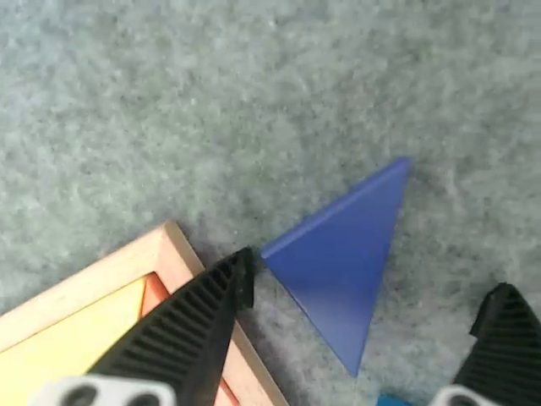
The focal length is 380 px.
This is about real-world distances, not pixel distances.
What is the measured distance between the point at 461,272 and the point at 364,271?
1.18 inches

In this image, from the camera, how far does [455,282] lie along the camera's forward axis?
11.8 centimetres

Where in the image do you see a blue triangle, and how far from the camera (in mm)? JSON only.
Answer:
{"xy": [341, 271], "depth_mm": 117}

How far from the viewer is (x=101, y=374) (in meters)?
0.08

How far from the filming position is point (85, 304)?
5.01 inches

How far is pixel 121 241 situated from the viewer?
129mm

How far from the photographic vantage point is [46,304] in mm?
130

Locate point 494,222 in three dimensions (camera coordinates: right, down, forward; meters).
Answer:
(0.064, 0.006, 0.114)

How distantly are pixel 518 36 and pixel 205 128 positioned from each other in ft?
0.30

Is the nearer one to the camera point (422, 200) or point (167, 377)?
point (167, 377)

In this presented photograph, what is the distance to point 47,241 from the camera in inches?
5.23

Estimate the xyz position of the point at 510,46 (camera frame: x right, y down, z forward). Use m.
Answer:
(0.064, -0.043, 0.104)

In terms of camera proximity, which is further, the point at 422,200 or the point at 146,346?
the point at 422,200

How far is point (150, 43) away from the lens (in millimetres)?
117

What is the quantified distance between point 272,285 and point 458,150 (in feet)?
0.23

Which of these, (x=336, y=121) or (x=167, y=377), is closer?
(x=167, y=377)

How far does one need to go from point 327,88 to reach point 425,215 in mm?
48

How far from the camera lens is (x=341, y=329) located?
121 millimetres
